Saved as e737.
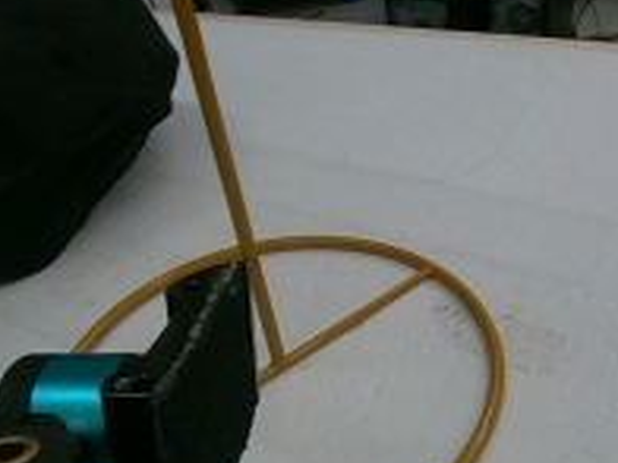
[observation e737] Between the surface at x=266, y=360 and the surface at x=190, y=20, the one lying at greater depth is the surface at x=266, y=360.
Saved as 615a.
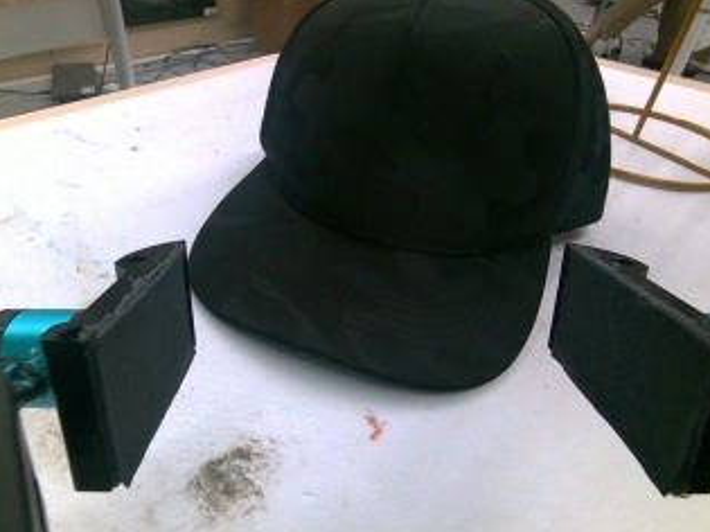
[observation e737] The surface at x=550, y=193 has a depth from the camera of 308 mm.
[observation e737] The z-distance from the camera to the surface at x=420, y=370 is 224 mm.
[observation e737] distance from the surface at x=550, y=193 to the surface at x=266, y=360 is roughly 155 mm
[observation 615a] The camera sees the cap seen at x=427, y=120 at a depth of 239 mm.
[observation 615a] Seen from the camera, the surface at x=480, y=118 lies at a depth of 236 mm.
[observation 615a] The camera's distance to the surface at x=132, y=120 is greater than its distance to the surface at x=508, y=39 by 168 mm.
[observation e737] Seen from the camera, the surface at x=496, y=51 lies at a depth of 470 mm.
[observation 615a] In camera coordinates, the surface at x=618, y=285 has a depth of 88 mm.
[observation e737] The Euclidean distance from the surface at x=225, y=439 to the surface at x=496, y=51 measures 434 mm.
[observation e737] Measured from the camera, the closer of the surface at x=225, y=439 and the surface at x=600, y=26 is the surface at x=225, y=439.
